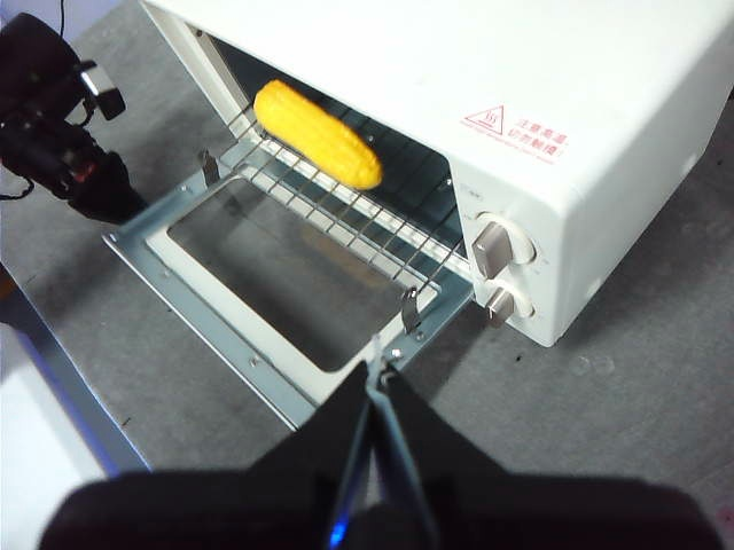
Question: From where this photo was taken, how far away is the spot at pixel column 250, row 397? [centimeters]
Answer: ~43.3 centimeters

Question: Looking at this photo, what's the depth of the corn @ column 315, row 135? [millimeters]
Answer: ~377 millimeters

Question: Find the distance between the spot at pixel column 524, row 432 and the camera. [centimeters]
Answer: ~36.9 centimeters

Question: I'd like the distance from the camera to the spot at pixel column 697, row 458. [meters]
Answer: ~0.336 meters

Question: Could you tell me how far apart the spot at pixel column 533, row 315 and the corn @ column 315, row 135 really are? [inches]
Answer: ~7.8 inches

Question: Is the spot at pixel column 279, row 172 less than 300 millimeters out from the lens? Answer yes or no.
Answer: no

